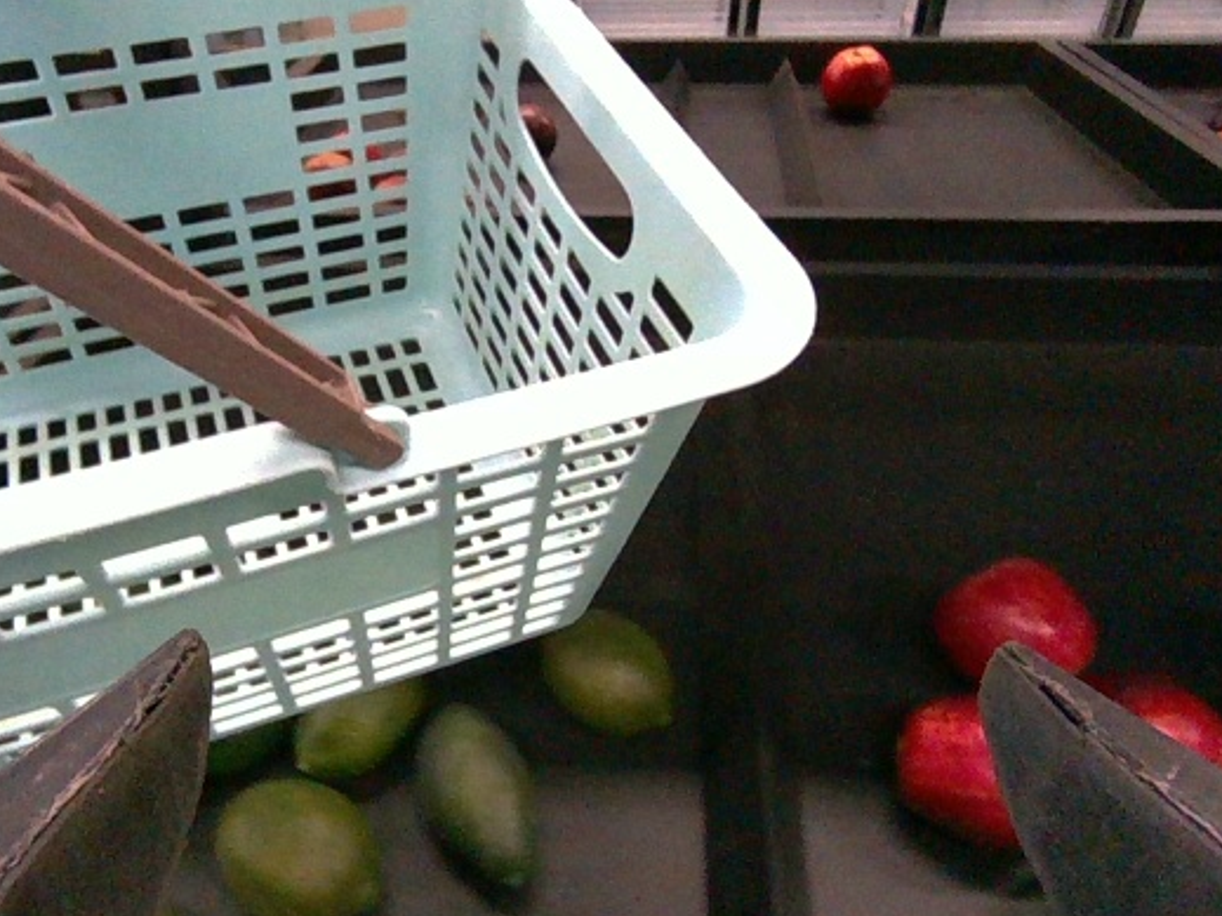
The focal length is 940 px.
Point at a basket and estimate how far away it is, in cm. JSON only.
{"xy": [12, 498], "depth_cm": 18.3}
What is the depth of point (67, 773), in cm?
7.5
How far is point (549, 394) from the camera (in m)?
0.218
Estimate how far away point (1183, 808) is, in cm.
7.3
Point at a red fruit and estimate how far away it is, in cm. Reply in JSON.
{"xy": [1018, 601], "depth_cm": 50.7}
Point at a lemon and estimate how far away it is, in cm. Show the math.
Pixel: (295, 848)
Edges: (217, 855), (380, 855)
Apparent size = 380 - 217 = 163 px
Actual size ~ 6.9 cm
Depth = focal length * actual size / apparent size = 940 * 6.9 / 163 = 39.8 cm
